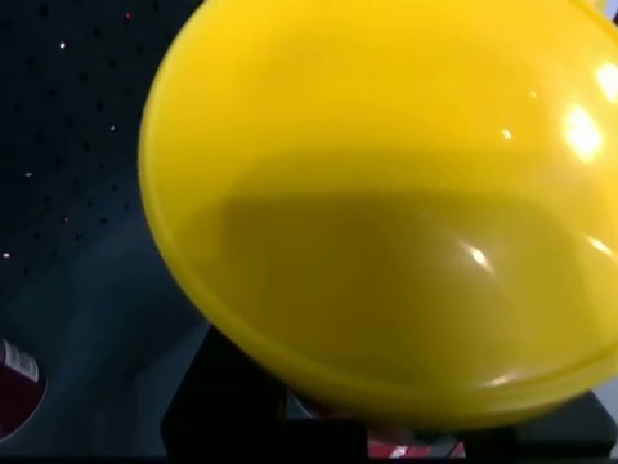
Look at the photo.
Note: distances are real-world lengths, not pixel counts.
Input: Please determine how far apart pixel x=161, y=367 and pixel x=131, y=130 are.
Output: approximately 214 mm
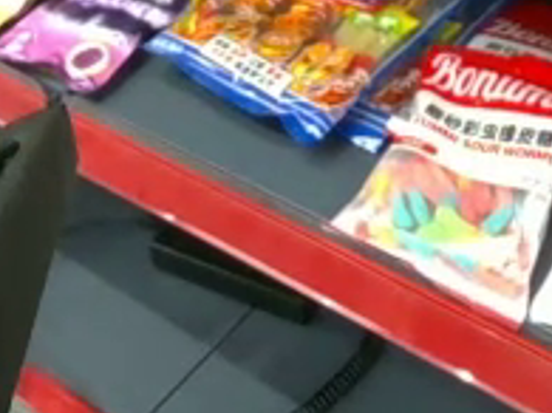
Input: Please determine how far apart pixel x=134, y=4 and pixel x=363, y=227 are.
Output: approximately 284 mm
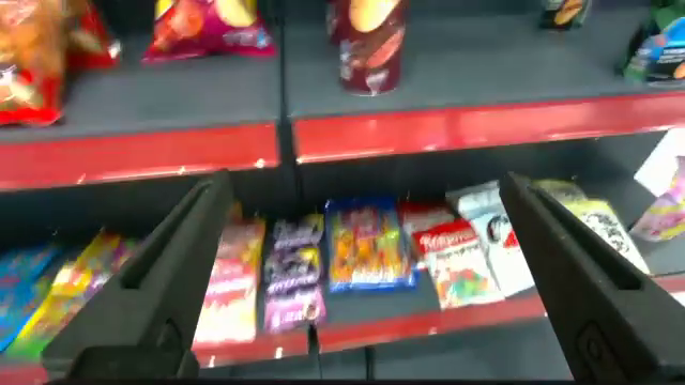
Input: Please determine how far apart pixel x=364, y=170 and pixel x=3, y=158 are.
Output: approximately 574 mm
